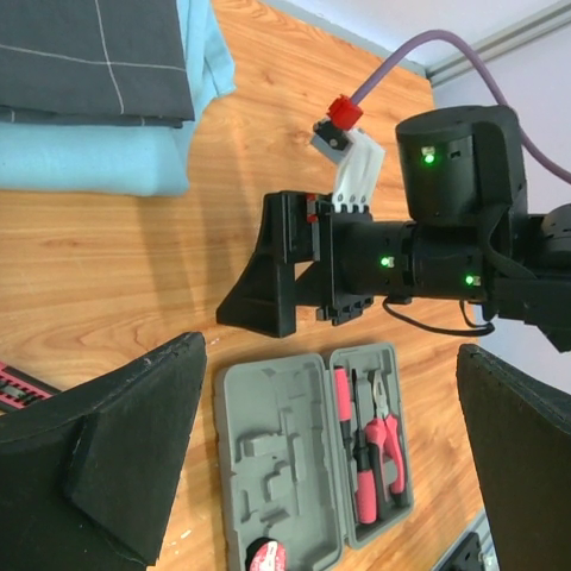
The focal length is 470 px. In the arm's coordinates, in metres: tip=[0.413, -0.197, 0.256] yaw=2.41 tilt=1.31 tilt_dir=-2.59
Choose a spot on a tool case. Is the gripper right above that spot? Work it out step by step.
Tool case: pixel (288, 469)
Where the gripper would land: (62, 387)
Gap right in the picture ≈ 0.197 m
Gap up in the picture ≈ -0.055 m
Picture right, in the arm's axes = (cos(yaw), sin(yaw)) = (cos(2.41), sin(2.41)) = (-0.744, 0.668)
Picture up, in the arm's axes = (-sin(yaw), cos(yaw)) = (-0.668, -0.744)
Move = gap right · picture right + gap up · picture up = 0.197 · (-0.744, 0.668) + (-0.055) · (-0.668, -0.744) = (-0.110, 0.173) m
Target = tip + move = (0.413, -0.197) + (-0.110, 0.173) = (0.303, -0.024) m
Length of the move = √((-0.110)² + 0.173²) = 0.205 m
Lined up (within 0.02 m)? 0.205 ≥ 0.02, so no
